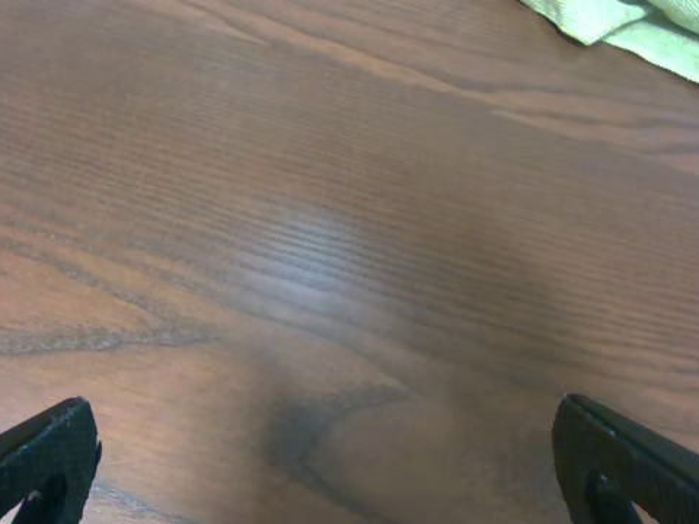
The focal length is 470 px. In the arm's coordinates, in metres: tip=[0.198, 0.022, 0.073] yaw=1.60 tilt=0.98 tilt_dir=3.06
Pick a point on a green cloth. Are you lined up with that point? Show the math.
Green cloth: pixel (672, 22)
Going straight down, the gripper lands at: (280, 480)
Gap right in the image ≈ 0.277 m
Gap up in the image ≈ 0.316 m
Image right, in the arm's axes = (cos(yaw), sin(yaw)) = (cos(1.60), sin(1.60)) = (-0.029, 1.000)
Image up, in the arm's axes = (-sin(yaw), cos(yaw)) = (-1.000, -0.029)
Move = gap right · image right + gap up · image up = 0.277 · (-0.029, 1.000) + 0.316 · (-1.000, -0.029) = (-0.324, 0.268) m
Goal = tip + move = (0.198, 0.022) + (-0.324, 0.268) = (-0.126, 0.290) m
Length of the move = √((-0.324)² + 0.268²) = 0.420 m
Lined up (within 0.02 m)? 0.420 ≥ 0.02, so no
